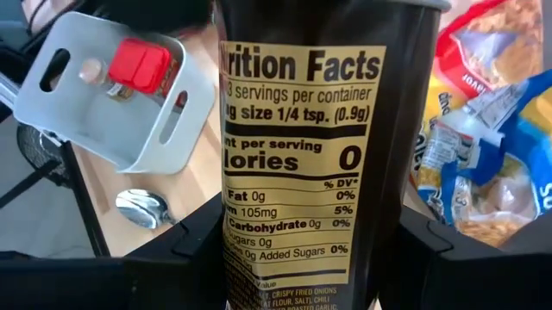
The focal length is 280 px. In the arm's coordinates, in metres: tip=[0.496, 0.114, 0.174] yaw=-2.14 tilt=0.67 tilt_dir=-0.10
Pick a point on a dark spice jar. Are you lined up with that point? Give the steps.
Dark spice jar: at (310, 164)
Where the gripper would land, going straight down: (301, 200)
Offset right in the picture ≈ 0.015 m
Offset up in the picture ≈ 0.004 m
Picture right, in the arm's axes = (cos(yaw), sin(yaw)) = (cos(-2.14), sin(-2.14)) = (-0.539, -0.842)
Picture up, in the arm's axes = (-sin(yaw), cos(yaw)) = (0.842, -0.539)
Move = offset right · picture right + offset up · picture up = 0.015 · (-0.539, -0.842) + 0.004 · (0.842, -0.539) = (-0.005, -0.015) m
Goal = tip + move = (0.496, 0.114) + (-0.005, -0.015) = (0.491, 0.099) m
Length of the move = √((-0.005)² + (-0.015)²) = 0.016 m
Lined up (within 0.02 m)? 0.016 < 0.02, so yes
